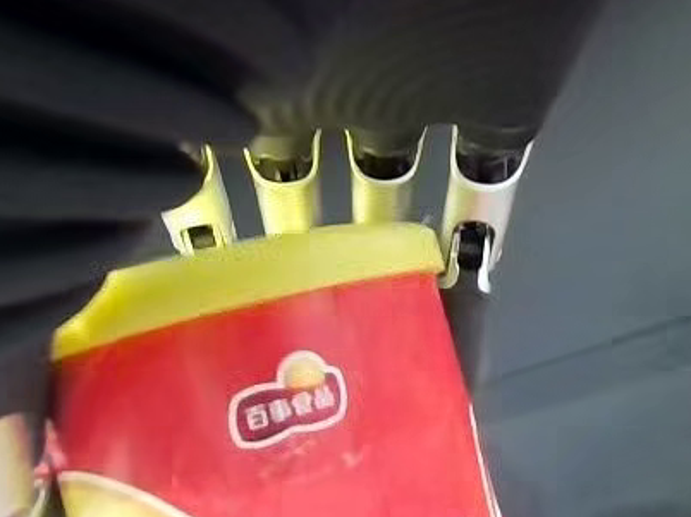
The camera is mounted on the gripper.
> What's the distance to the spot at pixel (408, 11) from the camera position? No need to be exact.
about 0.07m
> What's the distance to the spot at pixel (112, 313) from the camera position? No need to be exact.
about 0.09m
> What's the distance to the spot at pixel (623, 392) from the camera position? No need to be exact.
about 0.41m
